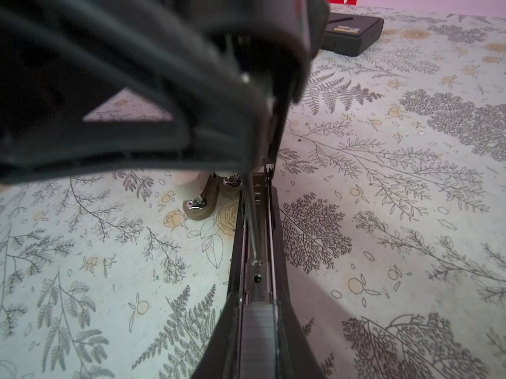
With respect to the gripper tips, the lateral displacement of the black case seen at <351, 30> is 6 in to the right.
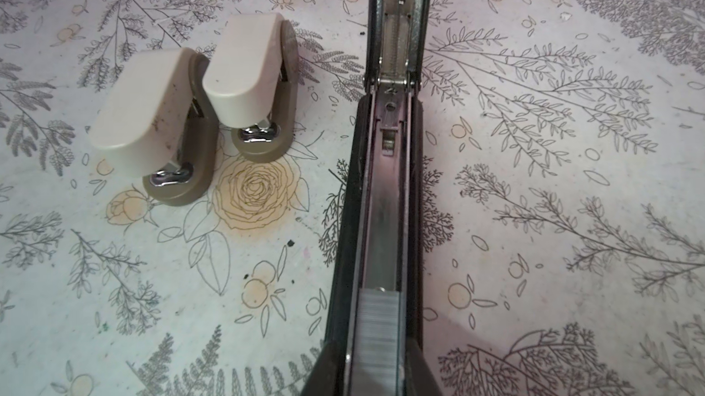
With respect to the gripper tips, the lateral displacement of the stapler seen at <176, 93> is 3 in to the left.
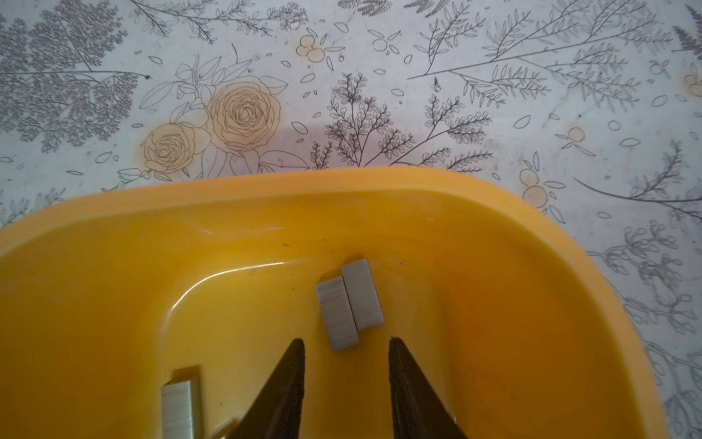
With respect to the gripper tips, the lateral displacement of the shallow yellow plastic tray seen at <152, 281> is 3 in to the left.
